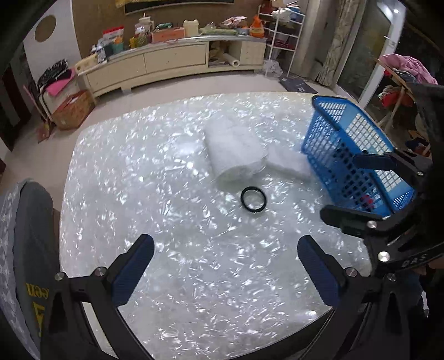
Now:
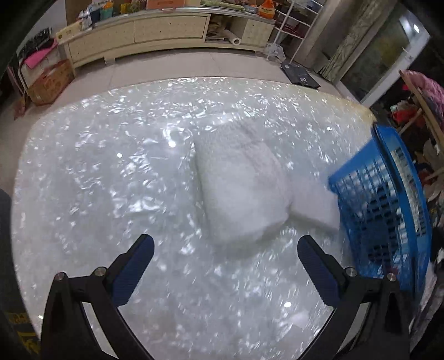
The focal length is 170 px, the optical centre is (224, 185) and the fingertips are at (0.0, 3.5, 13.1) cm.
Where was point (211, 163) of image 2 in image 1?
[213, 137]
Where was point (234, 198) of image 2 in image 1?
[227, 154]
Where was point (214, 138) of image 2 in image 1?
[213, 124]
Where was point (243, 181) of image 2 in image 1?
[232, 145]
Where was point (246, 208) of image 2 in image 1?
[234, 158]
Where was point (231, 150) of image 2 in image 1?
[223, 130]
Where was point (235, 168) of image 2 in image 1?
[227, 139]
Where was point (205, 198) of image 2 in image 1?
[211, 157]
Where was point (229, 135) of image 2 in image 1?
[221, 122]
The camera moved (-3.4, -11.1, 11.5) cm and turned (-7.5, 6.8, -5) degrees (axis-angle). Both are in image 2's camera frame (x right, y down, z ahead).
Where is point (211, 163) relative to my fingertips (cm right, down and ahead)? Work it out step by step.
Same point in image 1: (213, 137)
Lens distortion: small
With the camera's turn undone = (213, 137) rotated by (7.5, -6.8, 5) degrees = (197, 109)
Disparity in y = 109 − 163 = -54 px
Pixels from centre = 109 − 185 = -76 px
Depth = (focal length × move down − pixels from centre × move ahead) ÷ disparity = (170 × (-11.1) − (-76) × 11.5) ÷ (-54) = (-1887 − (-874)) ÷ (-54) = -1013 ÷ (-54) = 18.8 cm
Right of the camera = (x − centre x) × depth ÷ focal length = (211 − 224) × 18.8 ÷ 170 = -1.4 cm
Down from the camera = (y − centre y) × depth ÷ focal length = (163 − 185) × 18.8 ÷ 170 = -2.4 cm
Offset = (right, down, depth) − fingertips = (-1.4, -2.4, 18.8) − (0.0, 3.5, 13.1) = (-1.4, -5.9, 5.7) cm
Between the fingers? no
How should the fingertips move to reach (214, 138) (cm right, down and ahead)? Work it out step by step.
Same point in image 1: (213, 124)
Lens distortion: too large to triangulate
Estimated depth ≈ 18.9 cm
Right of the camera = (x − centre x) × depth ÷ focal length = (214 − 224) × 18.9 ÷ 170 = -1.1 cm
Down from the camera = (y − centre y) × depth ÷ focal length = (138 − 185) × 18.9 ÷ 170 = -5.2 cm
Offset = (right, down, depth) − fingertips = (-1.1, -5.2, 18.9) − (0.0, 3.5, 13.1) = (-1.1, -8.7, 5.8) cm
Between the fingers? no
